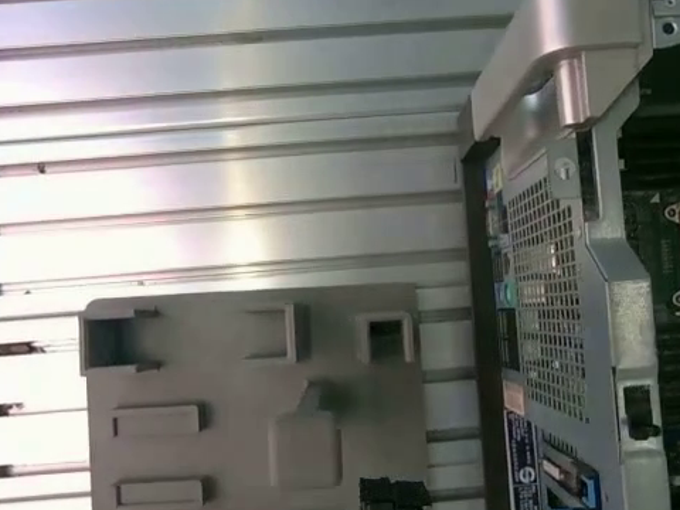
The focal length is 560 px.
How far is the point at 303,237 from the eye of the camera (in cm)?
37.5

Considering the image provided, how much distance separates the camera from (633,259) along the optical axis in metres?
0.21

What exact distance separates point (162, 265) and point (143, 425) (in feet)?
0.34

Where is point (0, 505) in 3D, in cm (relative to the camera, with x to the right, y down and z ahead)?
(-22.2, 16.3, 36.0)

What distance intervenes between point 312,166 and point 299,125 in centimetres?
2.9

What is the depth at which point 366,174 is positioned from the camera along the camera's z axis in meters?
0.38

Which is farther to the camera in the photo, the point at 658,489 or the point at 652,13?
the point at 652,13

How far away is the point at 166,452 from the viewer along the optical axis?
13.90 inches

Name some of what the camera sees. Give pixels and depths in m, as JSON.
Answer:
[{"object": "grey fixture plate", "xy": [233, 425], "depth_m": 0.355}]

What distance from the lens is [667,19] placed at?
21.7cm

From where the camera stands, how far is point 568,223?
23.6cm

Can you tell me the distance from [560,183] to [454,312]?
0.16 meters

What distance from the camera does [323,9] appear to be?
0.39m

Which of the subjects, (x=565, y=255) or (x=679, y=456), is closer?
(x=565, y=255)

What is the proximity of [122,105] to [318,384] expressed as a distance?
0.23 m

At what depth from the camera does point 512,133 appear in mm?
303

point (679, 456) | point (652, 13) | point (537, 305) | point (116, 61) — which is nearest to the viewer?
point (652, 13)

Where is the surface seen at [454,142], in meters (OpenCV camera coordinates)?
(0.077, -0.075, 0.380)
